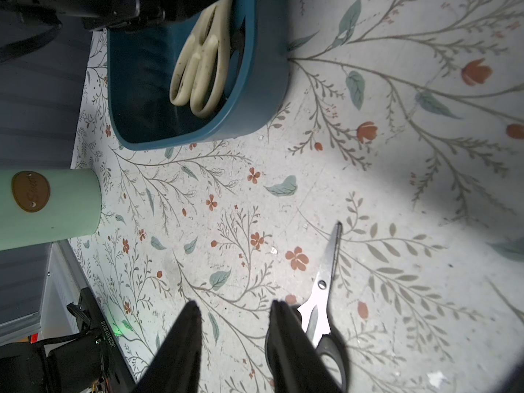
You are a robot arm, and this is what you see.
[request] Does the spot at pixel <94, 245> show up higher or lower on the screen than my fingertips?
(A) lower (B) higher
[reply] B
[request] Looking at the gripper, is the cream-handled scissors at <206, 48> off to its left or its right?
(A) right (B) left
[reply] B
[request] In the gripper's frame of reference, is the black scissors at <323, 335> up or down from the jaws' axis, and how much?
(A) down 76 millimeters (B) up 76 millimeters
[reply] A
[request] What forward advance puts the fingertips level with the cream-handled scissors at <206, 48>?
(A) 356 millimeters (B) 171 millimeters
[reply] B
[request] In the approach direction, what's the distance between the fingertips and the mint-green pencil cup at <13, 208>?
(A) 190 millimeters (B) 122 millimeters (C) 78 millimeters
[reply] A
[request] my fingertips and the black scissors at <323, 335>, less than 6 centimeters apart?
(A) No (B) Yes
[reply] A
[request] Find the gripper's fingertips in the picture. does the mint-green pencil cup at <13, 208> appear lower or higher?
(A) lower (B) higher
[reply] B
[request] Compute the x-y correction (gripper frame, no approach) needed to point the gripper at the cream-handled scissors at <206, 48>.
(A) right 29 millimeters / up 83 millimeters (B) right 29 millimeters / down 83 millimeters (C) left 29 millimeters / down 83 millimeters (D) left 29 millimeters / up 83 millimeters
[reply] D
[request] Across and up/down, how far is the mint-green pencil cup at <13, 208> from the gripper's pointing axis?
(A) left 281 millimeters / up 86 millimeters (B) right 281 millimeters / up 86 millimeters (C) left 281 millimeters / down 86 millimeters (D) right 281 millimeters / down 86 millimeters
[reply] C
